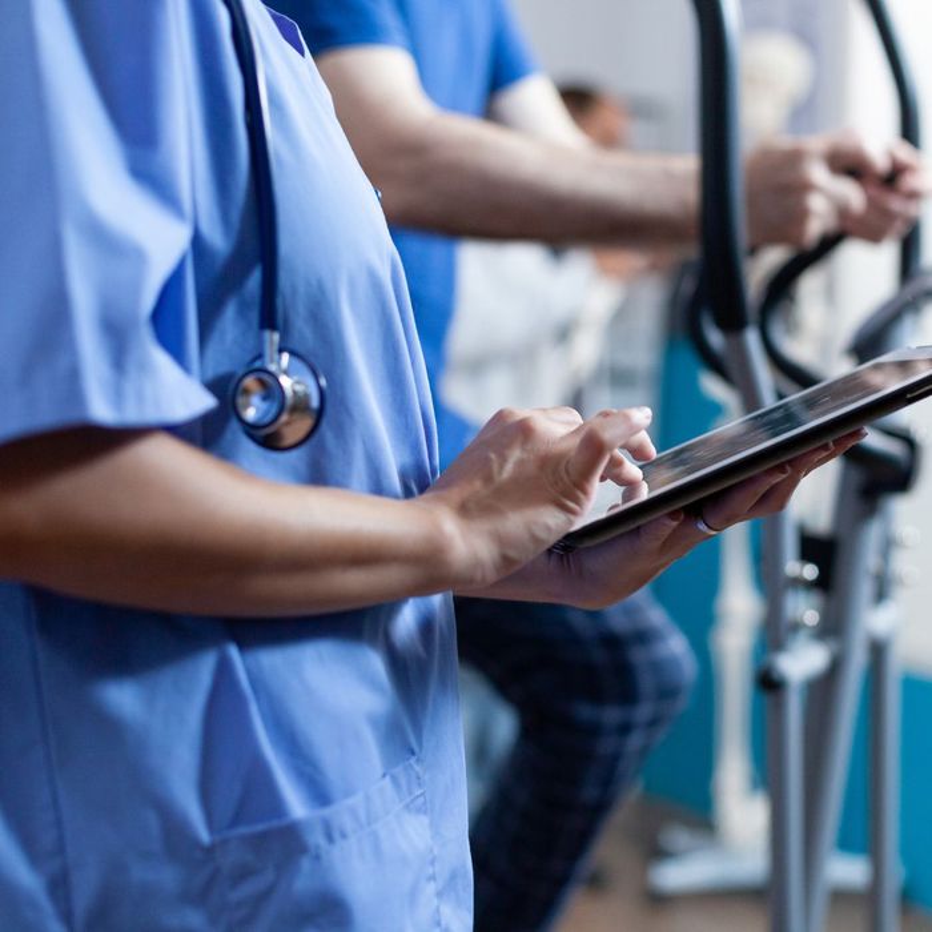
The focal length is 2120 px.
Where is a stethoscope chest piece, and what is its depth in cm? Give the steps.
Location: (280, 401)
Endpoints: (258, 444), (301, 357)
Apparent size = √((301 − 258)² + (444 − 357)²) = 97 px
Real size ≈ 4.8 cm
Depth = focal length × real size / apparent size = 2120 × 4.8 / 97 = 104.9 cm
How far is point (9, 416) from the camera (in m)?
0.99
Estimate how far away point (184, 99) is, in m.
1.03
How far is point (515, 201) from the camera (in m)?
1.53
